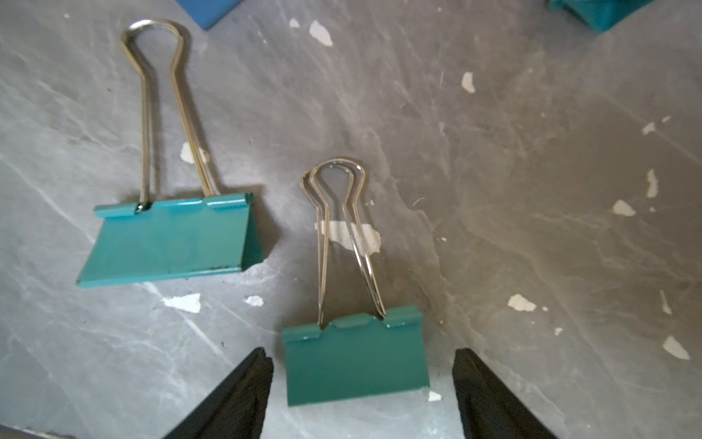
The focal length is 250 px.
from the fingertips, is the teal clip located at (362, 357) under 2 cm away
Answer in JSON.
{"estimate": true}
